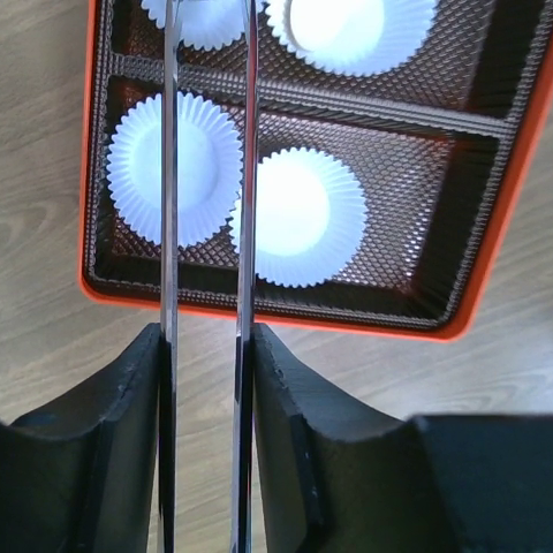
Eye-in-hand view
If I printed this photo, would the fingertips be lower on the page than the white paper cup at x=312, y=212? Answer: Yes.
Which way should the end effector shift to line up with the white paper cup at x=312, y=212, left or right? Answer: It's right for the white paper cup at x=312, y=212.
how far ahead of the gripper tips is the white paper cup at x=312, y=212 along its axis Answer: Something like 3.7 in.
